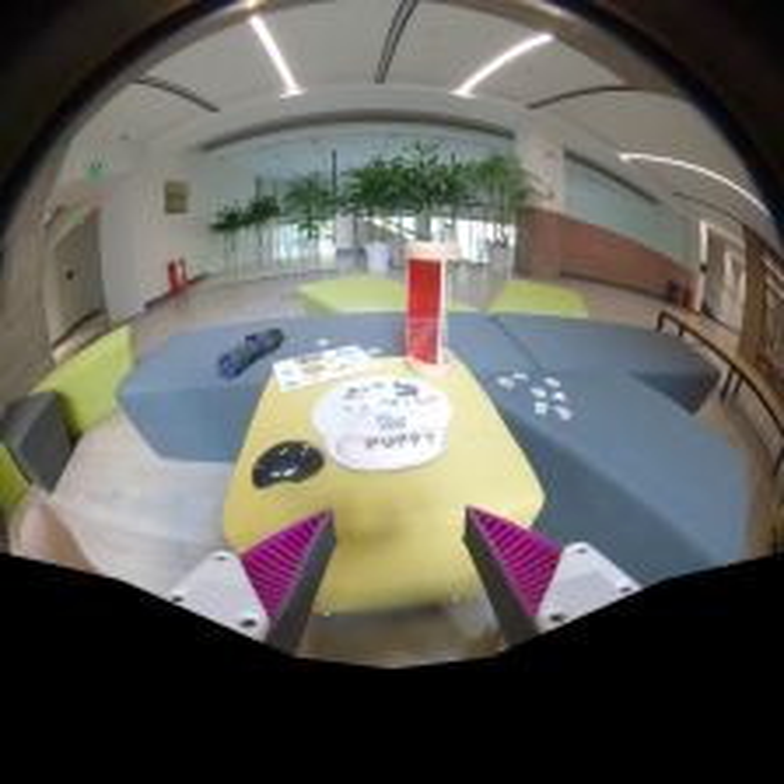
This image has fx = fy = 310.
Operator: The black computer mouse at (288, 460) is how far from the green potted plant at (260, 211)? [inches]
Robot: My estimate is 260.1 inches.
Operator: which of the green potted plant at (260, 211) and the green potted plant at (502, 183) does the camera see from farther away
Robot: The green potted plant at (260, 211), it's more distant.
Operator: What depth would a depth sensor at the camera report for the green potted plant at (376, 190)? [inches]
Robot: Maybe 130.3 inches.
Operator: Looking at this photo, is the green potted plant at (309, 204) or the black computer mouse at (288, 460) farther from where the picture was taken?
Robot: The green potted plant is the farther one.
